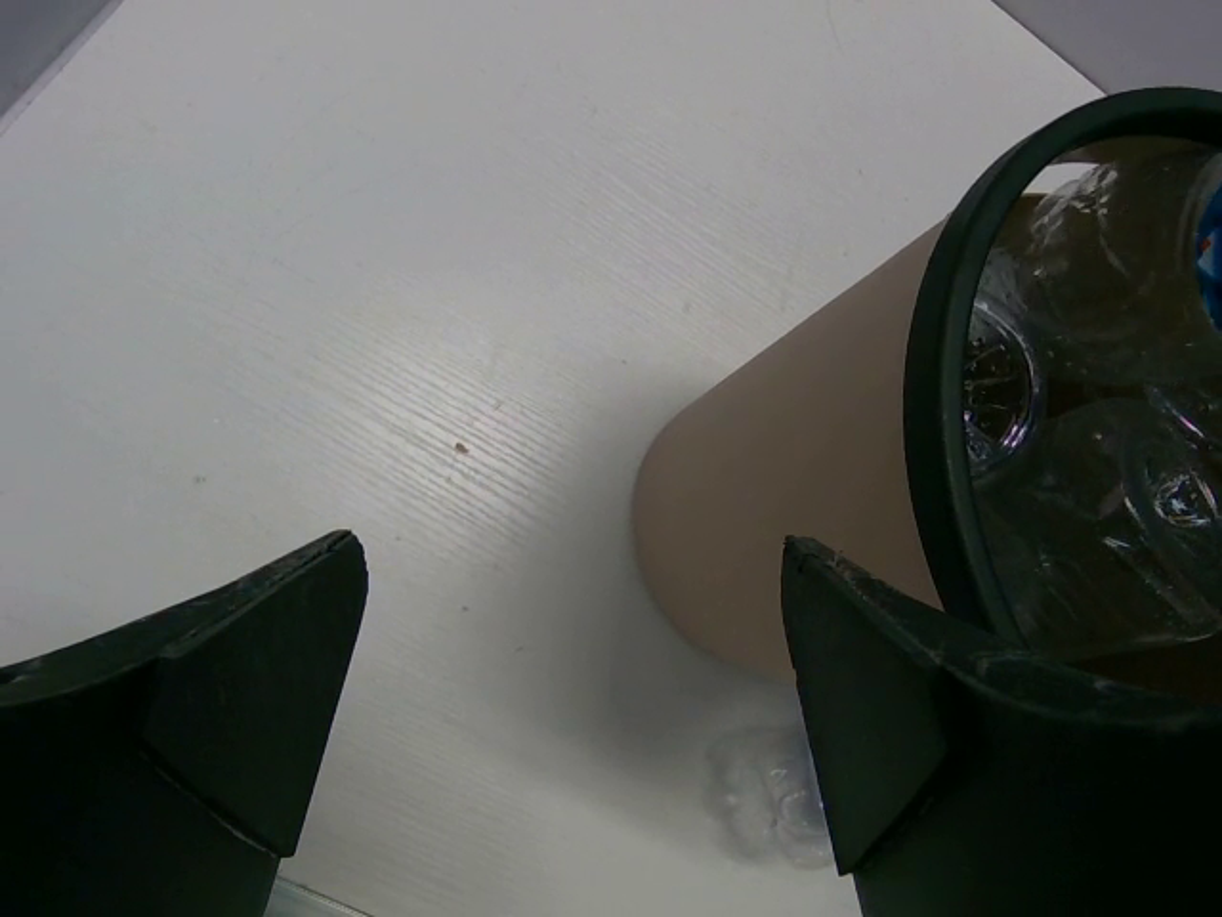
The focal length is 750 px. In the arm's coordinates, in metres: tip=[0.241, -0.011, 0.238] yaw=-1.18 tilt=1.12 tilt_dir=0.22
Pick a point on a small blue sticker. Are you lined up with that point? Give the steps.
Small blue sticker: at (1211, 224)
Where the gripper would land, going straight down: (428, 590)
Offset right in the picture ≈ 0.165 m
Offset up in the picture ≈ 0.089 m
Picture right, in the arm's axes = (cos(yaw), sin(yaw)) = (cos(-1.18), sin(-1.18)) = (0.381, -0.925)
Picture up, in the arm's axes = (-sin(yaw), cos(yaw)) = (0.925, 0.381)
Move = offset right * picture right + offset up * picture up = 0.165 * (0.381, -0.925) + 0.089 * (0.925, 0.381) = (0.145, -0.119) m
New position = tip + move = (0.241, -0.011) + (0.145, -0.119) = (0.386, -0.130) m
Length of the move = sqrt(0.145^2 + (-0.119)^2) = 0.188 m
Lined up (within 0.02 m)? 0.188 >= 0.02, so no
